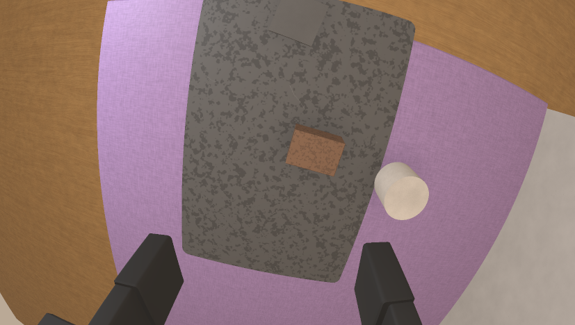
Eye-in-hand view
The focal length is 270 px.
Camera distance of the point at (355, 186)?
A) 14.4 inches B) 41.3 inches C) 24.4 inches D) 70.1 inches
A
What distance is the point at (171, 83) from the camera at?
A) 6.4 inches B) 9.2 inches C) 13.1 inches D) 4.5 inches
C
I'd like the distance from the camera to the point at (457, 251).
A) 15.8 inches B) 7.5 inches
A
